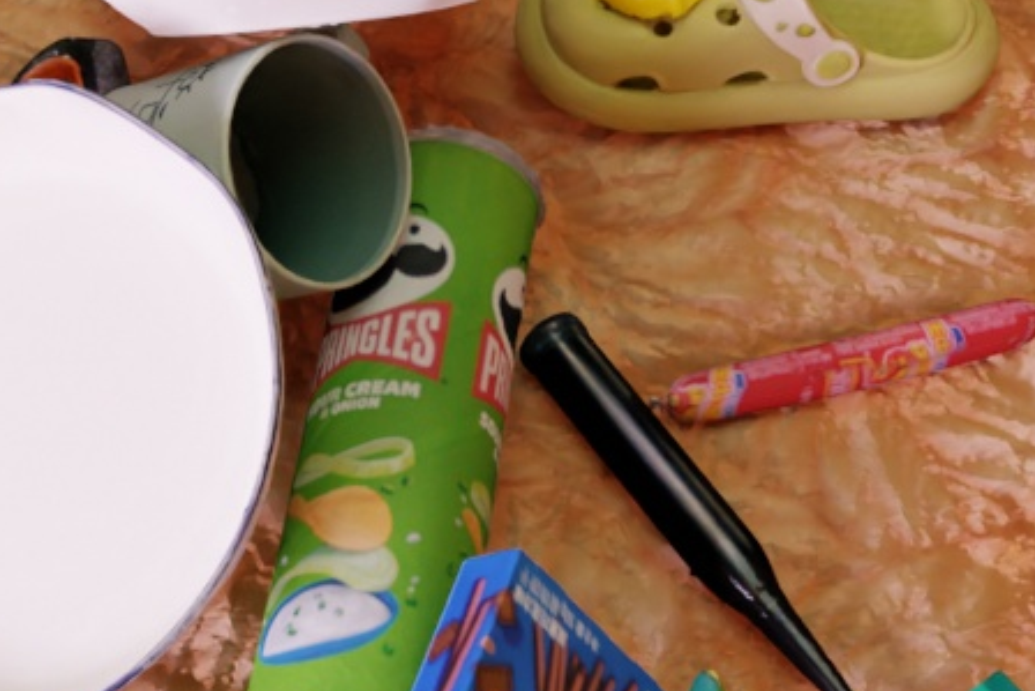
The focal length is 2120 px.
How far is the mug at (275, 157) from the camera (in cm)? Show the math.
Endpoints: (176, 70), (362, 283)
Real span ≈ 9.6 cm
Span in pixels = √((362 − 176)² + (283 − 70)²) = 283 px
Depth = focal length × real span / span in pixels = 2120 × 9.6 / 283 = 71.9 cm
